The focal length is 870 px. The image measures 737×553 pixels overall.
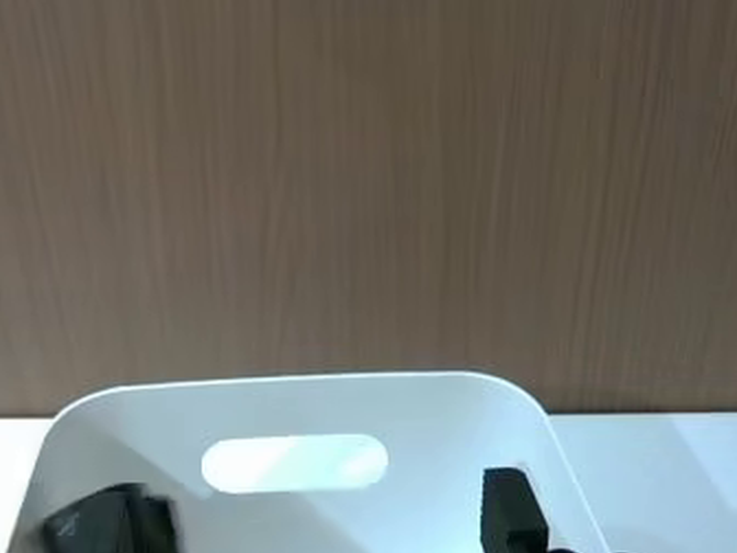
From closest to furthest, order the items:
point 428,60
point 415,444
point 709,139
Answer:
point 415,444
point 428,60
point 709,139

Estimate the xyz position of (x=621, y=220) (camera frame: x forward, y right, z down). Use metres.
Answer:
(0.449, 0.127, -0.029)

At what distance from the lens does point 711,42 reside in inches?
15.82

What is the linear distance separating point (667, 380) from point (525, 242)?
12.8 centimetres

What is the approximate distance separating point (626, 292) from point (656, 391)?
0.07m

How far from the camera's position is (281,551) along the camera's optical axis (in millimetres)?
395

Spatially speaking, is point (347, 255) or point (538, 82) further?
point (347, 255)

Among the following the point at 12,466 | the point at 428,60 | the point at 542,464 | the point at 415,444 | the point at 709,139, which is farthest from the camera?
the point at 12,466

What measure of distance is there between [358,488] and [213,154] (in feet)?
0.57

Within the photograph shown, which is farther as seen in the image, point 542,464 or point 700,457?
point 700,457

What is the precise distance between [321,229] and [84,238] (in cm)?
12.5

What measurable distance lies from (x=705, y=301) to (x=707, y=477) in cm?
9.2

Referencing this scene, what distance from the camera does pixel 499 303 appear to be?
474 millimetres

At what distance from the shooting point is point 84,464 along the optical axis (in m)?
0.34

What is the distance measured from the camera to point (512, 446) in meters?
0.36

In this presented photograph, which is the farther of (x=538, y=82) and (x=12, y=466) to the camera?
(x=12, y=466)

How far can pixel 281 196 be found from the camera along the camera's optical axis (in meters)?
0.43

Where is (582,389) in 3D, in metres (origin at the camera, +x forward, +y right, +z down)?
(0.508, 0.120, 0.064)

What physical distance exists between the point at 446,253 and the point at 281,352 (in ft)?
0.36

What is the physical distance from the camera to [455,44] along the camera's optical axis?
0.40 metres

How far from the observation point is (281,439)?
0.40 m

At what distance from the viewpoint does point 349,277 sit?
46.1 cm

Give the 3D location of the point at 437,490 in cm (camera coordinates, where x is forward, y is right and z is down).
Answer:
(37.9, 2.9, 9.1)
